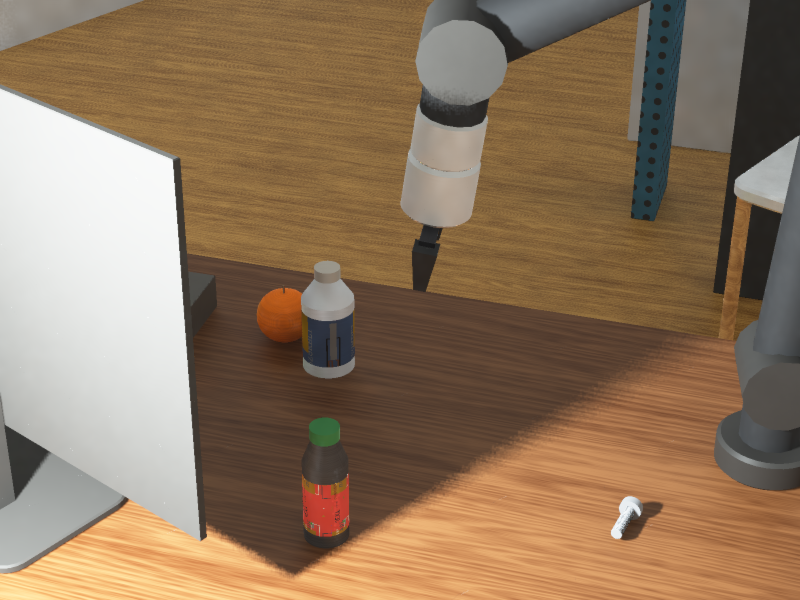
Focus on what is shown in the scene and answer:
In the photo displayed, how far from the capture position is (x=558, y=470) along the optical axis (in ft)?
5.501

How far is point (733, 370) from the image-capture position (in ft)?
6.060

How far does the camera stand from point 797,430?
164.5 cm

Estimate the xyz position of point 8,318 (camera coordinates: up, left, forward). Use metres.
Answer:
(-0.017, 0.368, 1.476)

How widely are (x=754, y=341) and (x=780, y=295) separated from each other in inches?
2.99

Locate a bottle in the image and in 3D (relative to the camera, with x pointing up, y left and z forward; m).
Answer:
(325, 486), at (-0.181, 0.072, 1.524)

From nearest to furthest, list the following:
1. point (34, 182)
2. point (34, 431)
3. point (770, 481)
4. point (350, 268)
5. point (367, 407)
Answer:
point (34, 182)
point (34, 431)
point (770, 481)
point (367, 407)
point (350, 268)

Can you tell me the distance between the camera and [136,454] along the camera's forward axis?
1422mm

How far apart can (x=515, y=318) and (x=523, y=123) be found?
233.2cm

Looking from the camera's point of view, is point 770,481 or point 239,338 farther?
point 239,338

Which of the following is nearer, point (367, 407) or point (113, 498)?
point (113, 498)

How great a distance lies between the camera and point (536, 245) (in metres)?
3.629

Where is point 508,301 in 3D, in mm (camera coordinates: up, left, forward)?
(-3, -236, 3410)

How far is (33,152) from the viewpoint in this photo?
1.338 m

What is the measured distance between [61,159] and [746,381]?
0.724 meters

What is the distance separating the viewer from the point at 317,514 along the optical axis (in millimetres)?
1543

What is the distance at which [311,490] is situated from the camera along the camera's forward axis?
1531mm

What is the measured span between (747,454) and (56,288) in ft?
2.410
